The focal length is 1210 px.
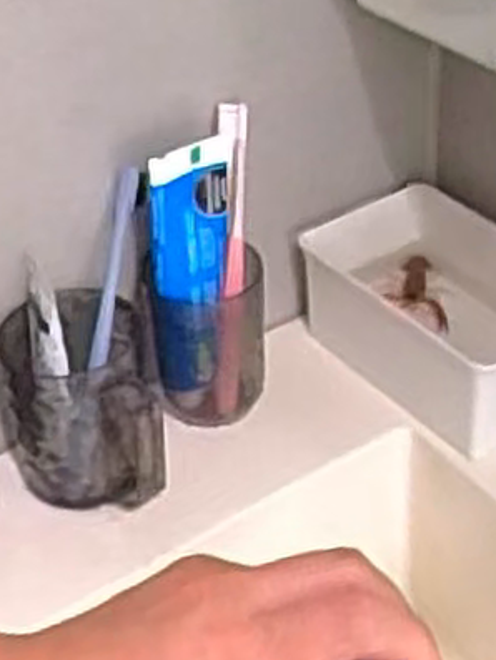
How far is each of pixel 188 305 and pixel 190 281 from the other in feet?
0.047

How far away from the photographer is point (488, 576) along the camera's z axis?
0.698m

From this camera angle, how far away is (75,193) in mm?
656

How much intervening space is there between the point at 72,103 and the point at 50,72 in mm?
23

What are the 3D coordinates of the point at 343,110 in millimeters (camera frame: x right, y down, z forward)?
(59, -137, 741)

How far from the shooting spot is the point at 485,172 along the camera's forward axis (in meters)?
0.778

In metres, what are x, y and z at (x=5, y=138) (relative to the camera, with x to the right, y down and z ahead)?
(-0.124, -0.099, 0.618)

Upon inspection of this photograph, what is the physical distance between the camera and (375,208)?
0.797 m

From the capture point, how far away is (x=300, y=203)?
0.759 meters

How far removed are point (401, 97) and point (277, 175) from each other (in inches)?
3.98

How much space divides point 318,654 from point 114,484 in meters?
0.301

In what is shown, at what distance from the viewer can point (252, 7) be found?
67.1 cm

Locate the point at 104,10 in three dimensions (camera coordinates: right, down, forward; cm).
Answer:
(-7.5, -16.6, 61.7)

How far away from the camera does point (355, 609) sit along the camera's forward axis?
16.02 inches

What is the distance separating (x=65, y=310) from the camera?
692mm

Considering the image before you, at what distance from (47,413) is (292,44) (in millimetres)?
253

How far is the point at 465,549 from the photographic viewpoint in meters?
0.709

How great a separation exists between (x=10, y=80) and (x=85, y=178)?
0.247ft
